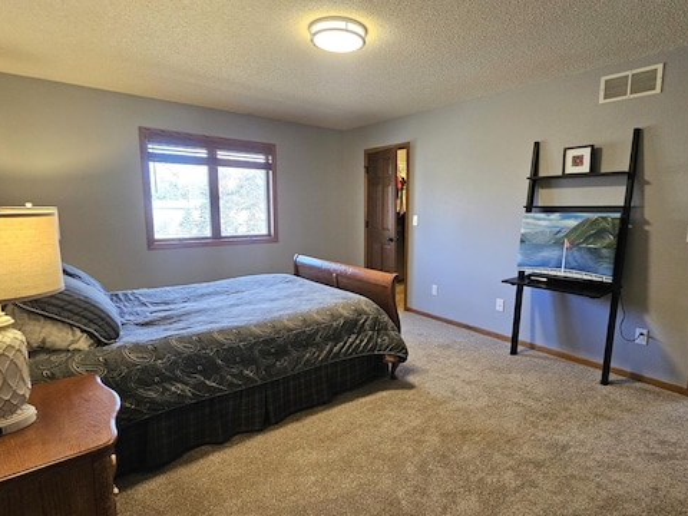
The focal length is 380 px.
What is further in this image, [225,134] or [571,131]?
[225,134]

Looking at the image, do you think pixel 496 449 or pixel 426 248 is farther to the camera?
pixel 426 248

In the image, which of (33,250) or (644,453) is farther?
(644,453)

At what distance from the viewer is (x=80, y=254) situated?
3983mm

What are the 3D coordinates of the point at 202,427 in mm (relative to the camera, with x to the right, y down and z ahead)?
(-743, 915, 2161)

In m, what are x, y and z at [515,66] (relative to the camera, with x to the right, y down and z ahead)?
(1.35, -1.49, 2.85)

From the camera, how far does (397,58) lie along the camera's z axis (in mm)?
2801

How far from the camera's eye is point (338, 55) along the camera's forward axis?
282 cm

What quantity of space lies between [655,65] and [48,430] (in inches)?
149

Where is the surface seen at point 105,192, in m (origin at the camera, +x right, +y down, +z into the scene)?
(-2.29, -0.64, 4.03)

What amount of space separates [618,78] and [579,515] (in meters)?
2.90

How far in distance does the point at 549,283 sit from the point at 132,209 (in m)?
4.06

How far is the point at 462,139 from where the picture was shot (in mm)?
3836

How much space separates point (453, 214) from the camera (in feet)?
13.2

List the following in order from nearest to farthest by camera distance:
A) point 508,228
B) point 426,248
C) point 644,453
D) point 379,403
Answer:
1. point 644,453
2. point 379,403
3. point 508,228
4. point 426,248

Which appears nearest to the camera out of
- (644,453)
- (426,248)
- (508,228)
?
(644,453)

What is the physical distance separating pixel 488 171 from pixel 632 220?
1344mm

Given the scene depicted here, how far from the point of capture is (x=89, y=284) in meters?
2.51

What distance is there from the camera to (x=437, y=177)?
163 inches

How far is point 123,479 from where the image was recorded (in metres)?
1.98

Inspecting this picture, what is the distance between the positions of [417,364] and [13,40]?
3708mm

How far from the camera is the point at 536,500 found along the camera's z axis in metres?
1.62

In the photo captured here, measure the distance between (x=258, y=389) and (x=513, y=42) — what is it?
2734 millimetres
